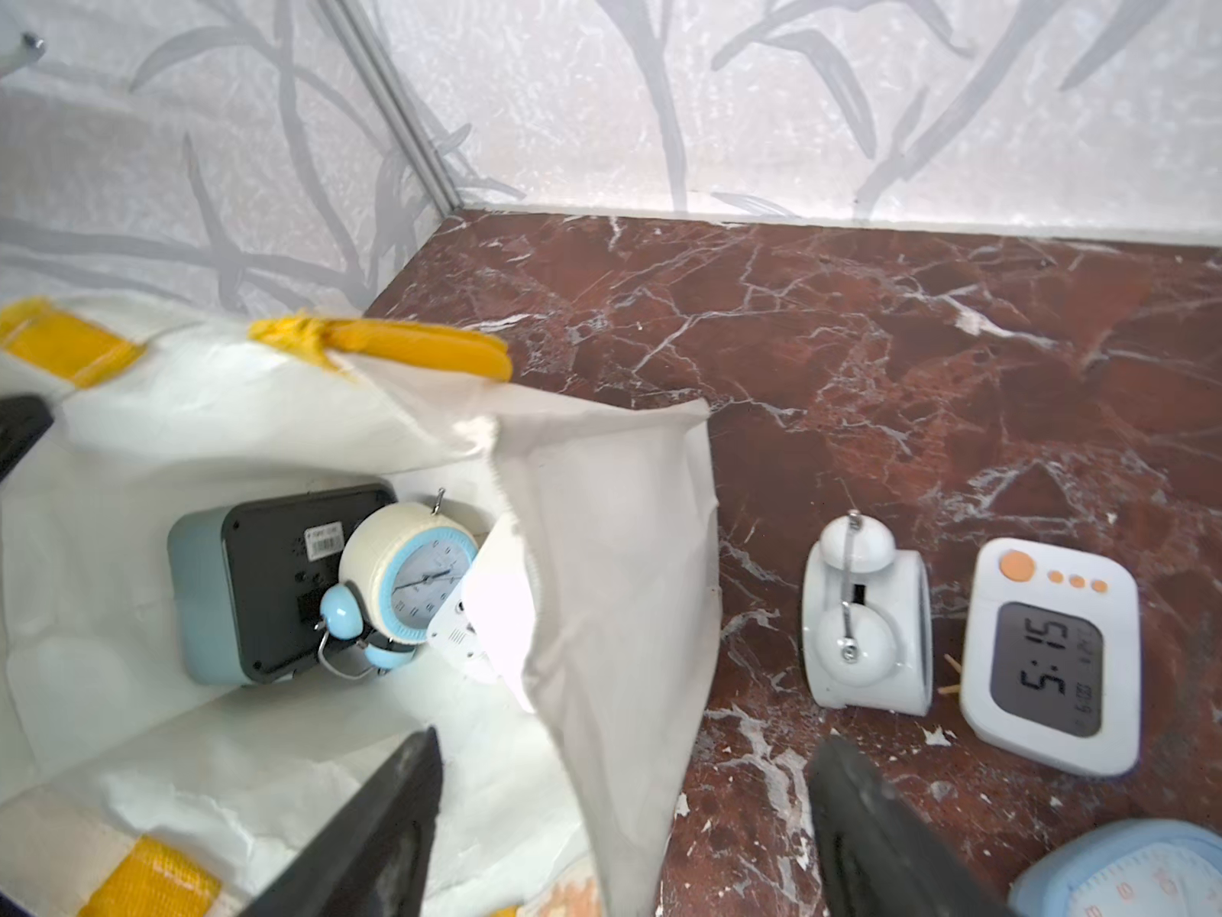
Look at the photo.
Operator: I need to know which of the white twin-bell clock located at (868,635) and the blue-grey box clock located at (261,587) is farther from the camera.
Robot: The blue-grey box clock
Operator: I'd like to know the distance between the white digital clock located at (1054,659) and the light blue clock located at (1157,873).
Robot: About 78 millimetres
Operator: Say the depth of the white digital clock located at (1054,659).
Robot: About 250 millimetres
